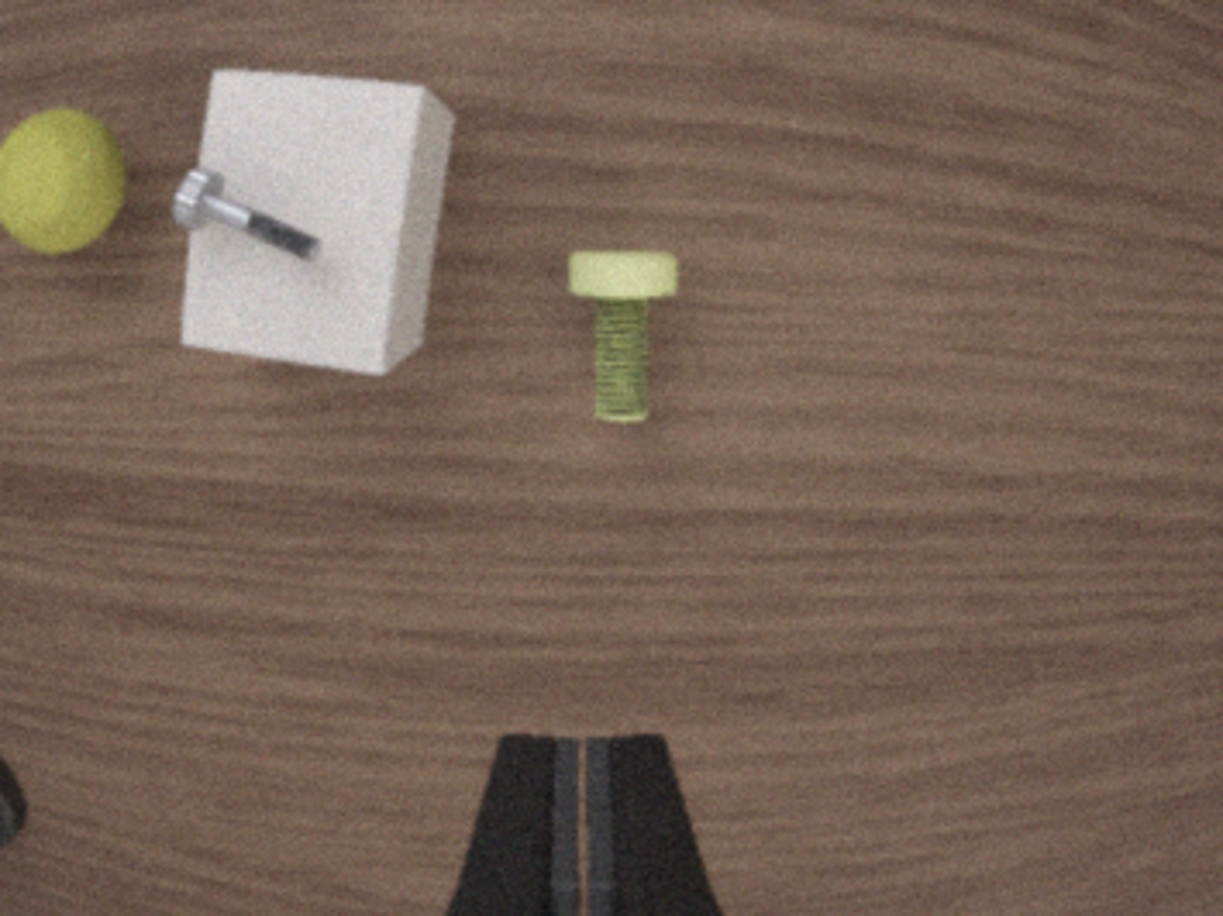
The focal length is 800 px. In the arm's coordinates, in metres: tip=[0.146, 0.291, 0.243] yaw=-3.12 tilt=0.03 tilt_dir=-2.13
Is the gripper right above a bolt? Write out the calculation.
Bolt: pixel (621, 321)
Spot straight below the gripper: (572, 373)
Error right in the image ≈ 0.016 m
Error up in the image ≈ 0.023 m
Image right, in the arm's axes = (cos(yaw), sin(yaw)) = (cos(-3.12), sin(-3.12)) = (-1.000, -0.022)
Image up, in the arm's axes = (-sin(yaw), cos(yaw)) = (0.022, -1.000)
Move = error right × image right + error up × image up = 0.016 × (-1.000, -0.022) + 0.023 × (0.022, -1.000) = (-0.015, -0.023) m
Target = tip + move = (0.146, 0.291) + (-0.015, -0.023) = (0.131, 0.268) m
Length of the move = √((-0.015)² + (-0.023)²) = 0.027 m
Lined up (within 0.02 m)? 0.027 ≥ 0.02, so no
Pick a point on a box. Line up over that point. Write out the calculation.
Box: pixel (335, 194)
Spot straight below the gripper: (572, 373)
Error right in the image ≈ -0.072 m
Error up in the image ≈ 0.068 m
Image right, in the arm's axes = (cos(yaw), sin(yaw)) = (cos(-3.12), sin(-3.12)) = (-1.000, -0.022)
Image up, in the arm's axes = (-sin(yaw), cos(yaw)) = (0.022, -1.000)
Move = error right × image right + error up × image up = -0.072 × (-1.000, -0.022) + 0.068 × (0.022, -1.000) = (0.073, -0.066) m
Target = tip + move = (0.146, 0.291) + (0.073, -0.066) = (0.219, 0.225) m
Length of the move = √(0.073² + (-0.066)²) = 0.098 m
Lined up before the move (within 0.02 m)? 0.098 ≥ 0.02, so no
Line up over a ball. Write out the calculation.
Ball: pixel (60, 180)
Spot straight below the gripper: (572, 373)
Error right in the image ≈ -0.185 m
Error up in the image ≈ 0.082 m
Image right, in the arm's axes = (cos(yaw), sin(yaw)) = (cos(-3.12), sin(-3.12)) = (-1.000, -0.022)
Image up, in the arm's axes = (-sin(yaw), cos(yaw)) = (0.022, -1.000)
Move = error right × image right + error up × image up = -0.185 × (-1.000, -0.022) + 0.082 × (0.022, -1.000) = (0.187, -0.078) m
Target = tip + move = (0.146, 0.291) + (0.187, -0.078) = (0.333, 0.213) m
Length of the move = √(0.187² + (-0.078)²) = 0.203 m
Lined up before the move (within 0.02 m)? 0.203 ≥ 0.02, so no
